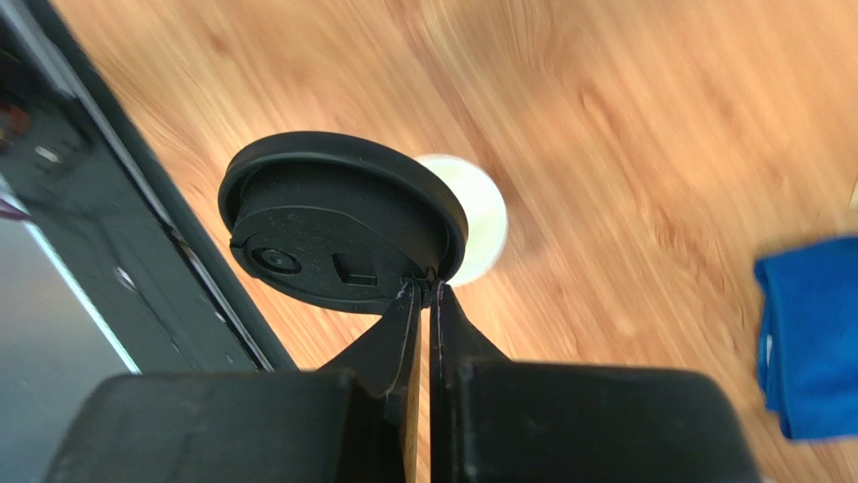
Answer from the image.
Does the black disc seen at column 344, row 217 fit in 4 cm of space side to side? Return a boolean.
false
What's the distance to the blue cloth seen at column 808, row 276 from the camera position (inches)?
12.7 in
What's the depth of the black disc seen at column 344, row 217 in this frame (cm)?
12.8 cm
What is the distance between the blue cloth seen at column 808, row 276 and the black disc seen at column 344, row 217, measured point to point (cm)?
37.1 cm
